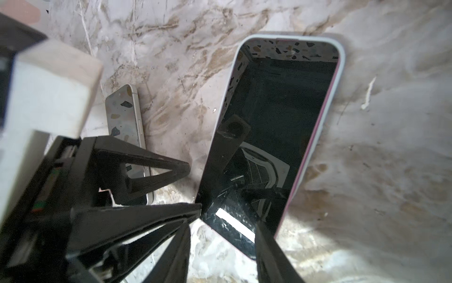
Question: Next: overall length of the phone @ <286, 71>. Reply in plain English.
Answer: 157 mm, roughly.

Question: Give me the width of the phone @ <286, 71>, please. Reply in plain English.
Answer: I'd say 80 mm.

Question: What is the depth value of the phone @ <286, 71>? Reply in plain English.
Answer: Maybe 116 mm.

